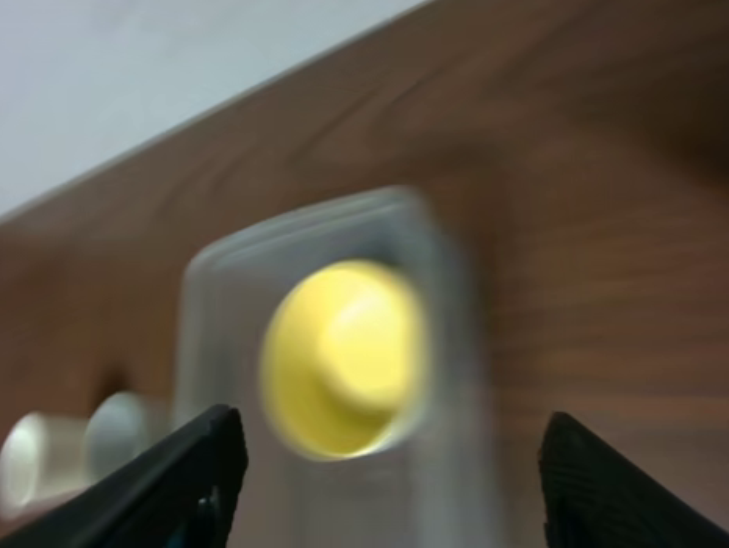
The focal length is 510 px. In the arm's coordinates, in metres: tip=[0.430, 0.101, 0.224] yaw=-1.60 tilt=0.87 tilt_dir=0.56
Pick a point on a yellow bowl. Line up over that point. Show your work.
Yellow bowl: at (344, 346)
Where the gripper would land: (617, 416)
Gap right in the image ≈ -0.163 m
Gap up in the image ≈ 0.044 m
Image right, in the arm's axes = (cos(yaw), sin(yaw)) = (cos(-1.60), sin(-1.60)) = (-0.029, -1.000)
Image up, in the arm's axes = (-sin(yaw), cos(yaw)) = (1.000, -0.029)
Move = gap right × image right + gap up × image up = -0.163 × (-0.029, -1.000) + 0.044 × (1.000, -0.029) = (0.049, 0.162) m
Goal = tip + move = (0.430, 0.101) + (0.049, 0.162) = (0.479, 0.263) m
Length of the move = √(0.049² + 0.162²) = 0.169 m
Lined up to begin with (within 0.02 m)? 0.169 ≥ 0.02, so no
